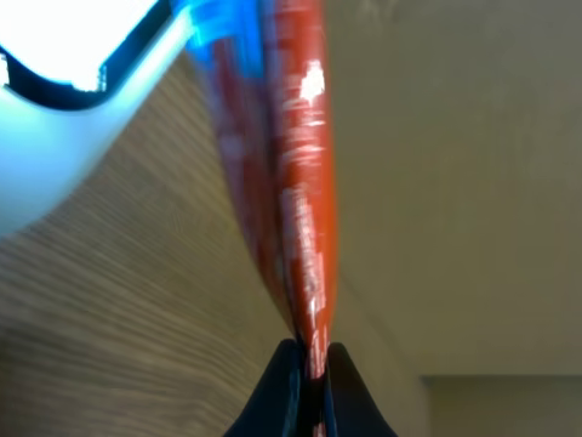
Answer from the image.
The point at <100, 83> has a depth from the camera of 9 centimetres.
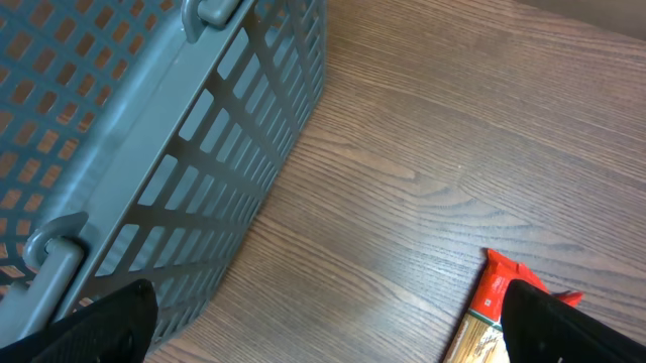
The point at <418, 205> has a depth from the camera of 37 centimetres.
